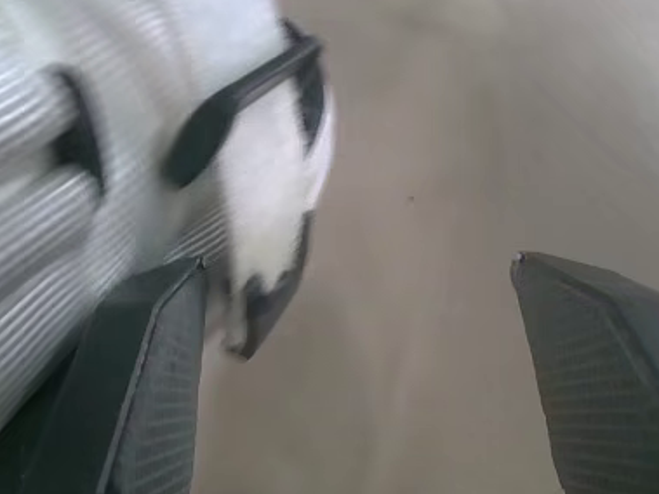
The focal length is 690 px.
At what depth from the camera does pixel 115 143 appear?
0.076 meters

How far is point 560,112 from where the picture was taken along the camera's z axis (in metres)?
0.193

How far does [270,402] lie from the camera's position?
11.5 cm

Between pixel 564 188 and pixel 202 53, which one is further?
pixel 564 188

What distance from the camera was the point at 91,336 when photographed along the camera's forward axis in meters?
0.073

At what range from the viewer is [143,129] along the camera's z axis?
0.268 feet

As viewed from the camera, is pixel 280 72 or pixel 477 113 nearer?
pixel 280 72

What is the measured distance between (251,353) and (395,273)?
1.52 inches

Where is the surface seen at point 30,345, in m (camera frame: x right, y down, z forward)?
(-0.030, 0.010, 0.068)

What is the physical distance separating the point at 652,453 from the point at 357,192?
96mm

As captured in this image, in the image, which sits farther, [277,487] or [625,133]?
[625,133]

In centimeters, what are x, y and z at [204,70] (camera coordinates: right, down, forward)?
(-1.7, -2.4, 9.1)

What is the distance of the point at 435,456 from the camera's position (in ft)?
0.378

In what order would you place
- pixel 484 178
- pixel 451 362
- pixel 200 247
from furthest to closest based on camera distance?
pixel 484 178
pixel 451 362
pixel 200 247

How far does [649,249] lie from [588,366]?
0.097 metres

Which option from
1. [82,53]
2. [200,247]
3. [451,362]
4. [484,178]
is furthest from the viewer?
[484,178]

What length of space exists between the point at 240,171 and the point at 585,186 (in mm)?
111

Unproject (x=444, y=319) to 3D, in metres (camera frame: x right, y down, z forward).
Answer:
(0.022, 0.014, 0.135)

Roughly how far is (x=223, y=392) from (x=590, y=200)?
106 millimetres

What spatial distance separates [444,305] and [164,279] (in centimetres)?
6.8

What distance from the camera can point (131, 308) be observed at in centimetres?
7.8

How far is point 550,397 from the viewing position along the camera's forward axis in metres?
0.102

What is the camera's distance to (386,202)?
6.01 inches
